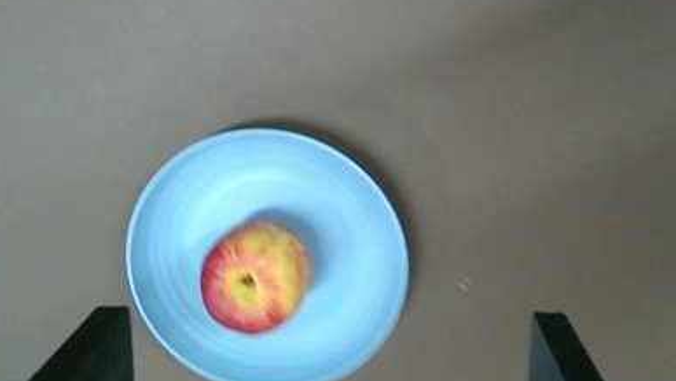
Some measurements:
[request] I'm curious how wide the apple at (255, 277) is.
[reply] 7.5 cm
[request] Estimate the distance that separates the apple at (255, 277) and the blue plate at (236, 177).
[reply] 7.8 cm
